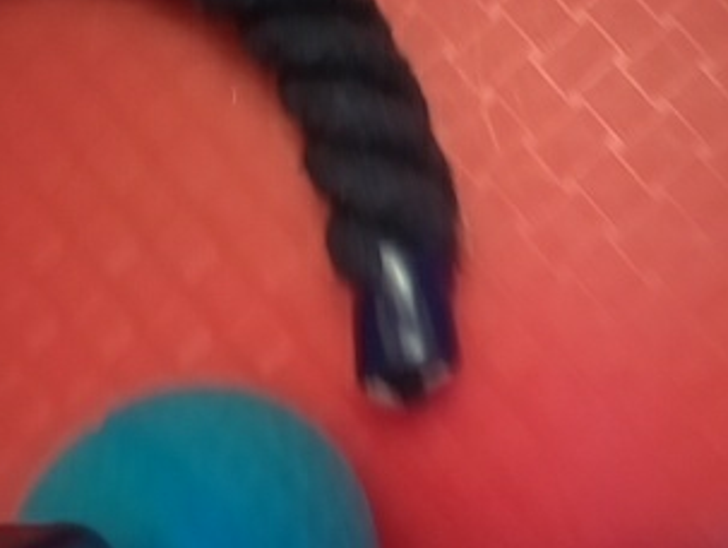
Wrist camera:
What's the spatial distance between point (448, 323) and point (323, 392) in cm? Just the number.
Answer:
2.2
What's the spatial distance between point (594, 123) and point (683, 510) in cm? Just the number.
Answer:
5.4
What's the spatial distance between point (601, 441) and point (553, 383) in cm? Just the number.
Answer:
1.0
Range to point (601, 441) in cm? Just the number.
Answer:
10.4
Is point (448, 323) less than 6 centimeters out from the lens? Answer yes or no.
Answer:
no
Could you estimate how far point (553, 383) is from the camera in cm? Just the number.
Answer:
10.5
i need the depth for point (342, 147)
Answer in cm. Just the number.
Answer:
9.9
